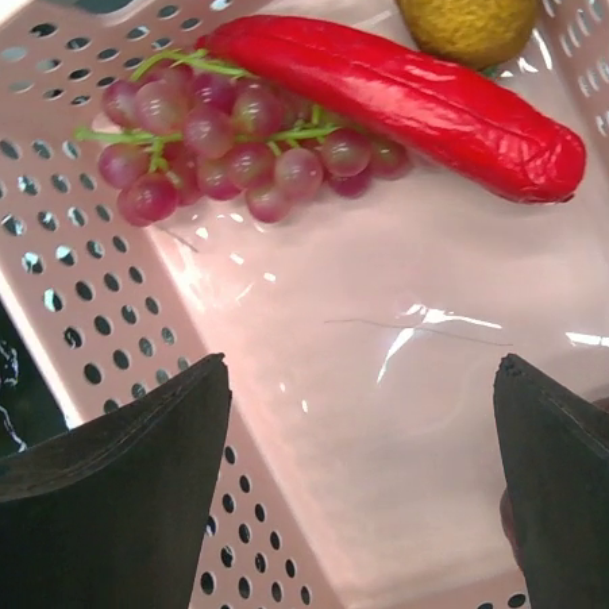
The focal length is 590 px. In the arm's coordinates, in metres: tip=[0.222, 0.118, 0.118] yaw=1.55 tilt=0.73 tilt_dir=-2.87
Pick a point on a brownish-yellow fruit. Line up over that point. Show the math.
Brownish-yellow fruit: pixel (469, 0)
Where the gripper would land: (420, 293)
Offset right in the image ≈ 0.022 m
Offset up in the image ≈ 0.098 m
Image right, in the arm's axes = (cos(yaw), sin(yaw)) = (cos(1.55), sin(1.55)) = (0.021, 1.000)
Image up, in the arm's axes = (-sin(yaw), cos(yaw)) = (-1.000, 0.021)
Move = offset right · image right + offset up · image up = 0.022 · (0.021, 1.000) + 0.098 · (-1.000, 0.021) = (-0.098, 0.024) m
Goal = tip + move = (0.222, 0.118) + (-0.098, 0.024) = (0.124, 0.142) m
Distance to move = √((-0.098)² + 0.024²) = 0.101 m
Lined up to begin with (within 0.02 m)? 0.101 ≥ 0.02, so no
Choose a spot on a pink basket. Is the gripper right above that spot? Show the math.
Pink basket: pixel (365, 304)
Where the gripper would land: (420, 293)
Offset right in the image ≈ -0.024 m
Offset up in the image ≈ -0.005 m
Image right, in the arm's axes = (cos(yaw), sin(yaw)) = (cos(1.55), sin(1.55)) = (0.021, 1.000)
Image up, in the arm's axes = (-sin(yaw), cos(yaw)) = (-1.000, 0.021)
Move = offset right · image right + offset up · image up = -0.024 · (0.021, 1.000) + (-0.005) · (-1.000, 0.021) = (0.004, -0.024) m
Goal = tip + move = (0.222, 0.118) + (0.004, -0.024) = (0.226, 0.094) m
Distance to move = √(0.004² + (-0.024)²) = 0.024 m
Lined up (within 0.02 m)? 0.024 ≥ 0.02, so no
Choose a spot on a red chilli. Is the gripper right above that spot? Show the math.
Red chilli: pixel (408, 95)
Where the gripper would land: (420, 293)
Offset right in the image ≈ 0.005 m, ignoring height (the point only appears left of the landing spot because of the viewpoint)
Offset up in the image ≈ 0.072 m
Image right, in the arm's axes = (cos(yaw), sin(yaw)) = (cos(1.55), sin(1.55)) = (0.021, 1.000)
Image up, in the arm's axes = (-sin(yaw), cos(yaw)) = (-1.000, 0.021)
Move = offset right · image right + offset up · image up = 0.005 · (0.021, 1.000) + 0.072 · (-1.000, 0.021) = (-0.072, 0.007) m
Goal = tip + move = (0.222, 0.118) + (-0.072, 0.007) = (0.150, 0.125) m
Distance to move = √((-0.072)² + 0.007²) = 0.072 m
Lined up (within 0.02 m)? 0.072 ≥ 0.02, so no
